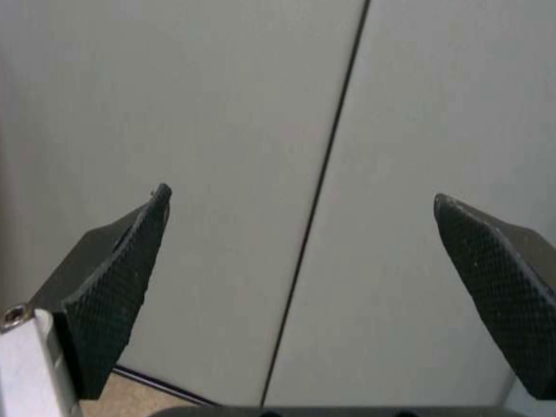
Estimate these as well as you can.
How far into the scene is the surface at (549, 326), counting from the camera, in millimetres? 73 mm
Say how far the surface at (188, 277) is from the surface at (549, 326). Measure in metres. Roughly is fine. 0.51 m
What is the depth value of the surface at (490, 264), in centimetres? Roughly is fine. 9 cm
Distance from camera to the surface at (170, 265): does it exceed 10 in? yep
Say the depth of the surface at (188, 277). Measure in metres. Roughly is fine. 0.53 m
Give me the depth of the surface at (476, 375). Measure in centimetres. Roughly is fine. 54 cm
